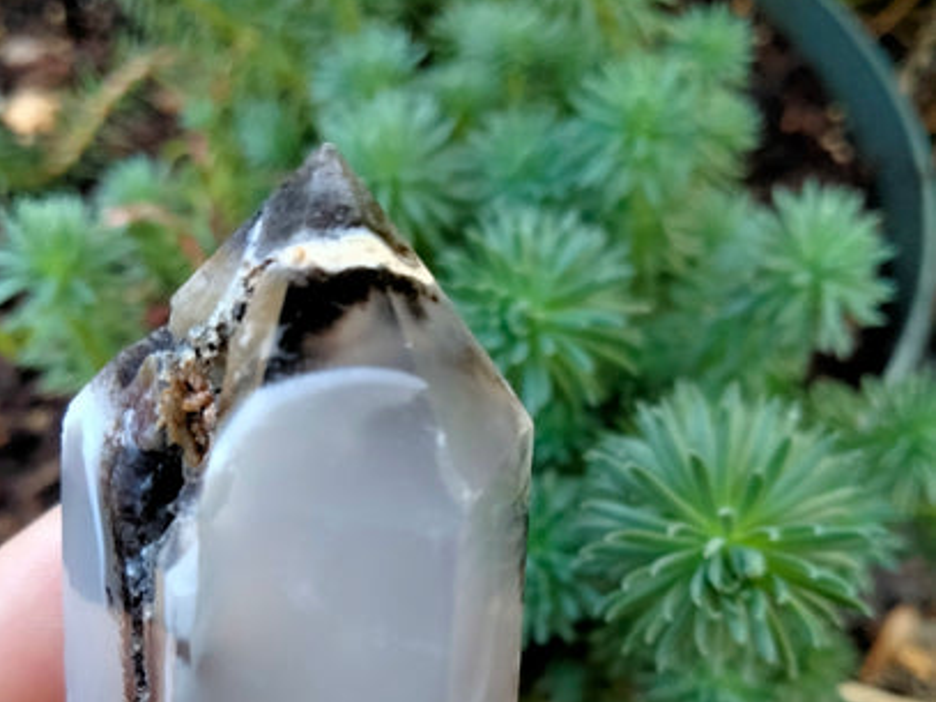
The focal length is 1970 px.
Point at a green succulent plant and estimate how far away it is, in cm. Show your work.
Pixel: (727, 532)
Edge pixels: (587, 507), (886, 551)
Size in pixels = √((886 − 587)² + (551 − 507)²) = 302 px
Physical size ≈ 4.2 cm
Depth = focal length × physical size / size in pixels = 1970 × 4.2 / 302 = 27.4 cm
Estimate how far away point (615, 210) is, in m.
0.324
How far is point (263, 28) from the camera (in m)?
0.371
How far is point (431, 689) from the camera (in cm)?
23.2
